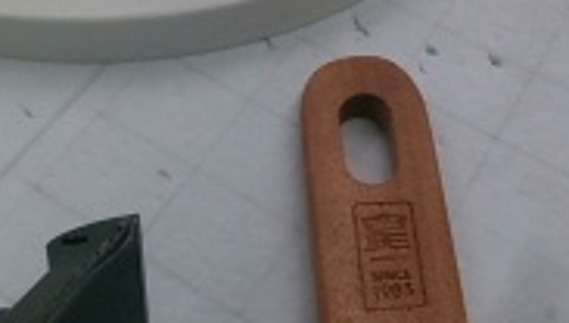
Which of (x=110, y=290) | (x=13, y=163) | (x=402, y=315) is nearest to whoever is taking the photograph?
(x=110, y=290)

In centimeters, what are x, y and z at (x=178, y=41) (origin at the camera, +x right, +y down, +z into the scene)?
(-2.2, -2.4, 14.4)

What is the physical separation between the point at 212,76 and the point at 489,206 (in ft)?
0.206

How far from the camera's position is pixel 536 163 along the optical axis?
0.134m

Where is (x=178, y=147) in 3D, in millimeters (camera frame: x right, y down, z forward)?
(-21, -2, 136)

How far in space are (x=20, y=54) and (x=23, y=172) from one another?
1.09 inches

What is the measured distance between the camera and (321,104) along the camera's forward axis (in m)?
0.135

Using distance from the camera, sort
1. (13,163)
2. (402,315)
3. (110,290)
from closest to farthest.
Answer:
(110,290)
(402,315)
(13,163)

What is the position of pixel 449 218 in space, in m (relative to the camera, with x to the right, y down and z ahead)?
(0.032, 0.011, 0.128)

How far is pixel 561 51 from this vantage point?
0.149 m

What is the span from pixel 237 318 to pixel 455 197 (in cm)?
4.8

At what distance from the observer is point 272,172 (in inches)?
5.24

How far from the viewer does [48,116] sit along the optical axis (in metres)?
0.139

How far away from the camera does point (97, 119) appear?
0.139 meters

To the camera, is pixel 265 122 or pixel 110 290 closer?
pixel 110 290

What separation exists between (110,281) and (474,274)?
0.069m

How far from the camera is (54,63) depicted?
5.77 inches

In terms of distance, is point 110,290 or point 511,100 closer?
point 110,290

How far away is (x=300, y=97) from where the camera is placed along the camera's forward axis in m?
0.142

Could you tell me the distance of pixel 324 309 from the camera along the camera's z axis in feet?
0.371

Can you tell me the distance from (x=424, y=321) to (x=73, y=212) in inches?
2.67

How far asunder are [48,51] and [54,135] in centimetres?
1.9
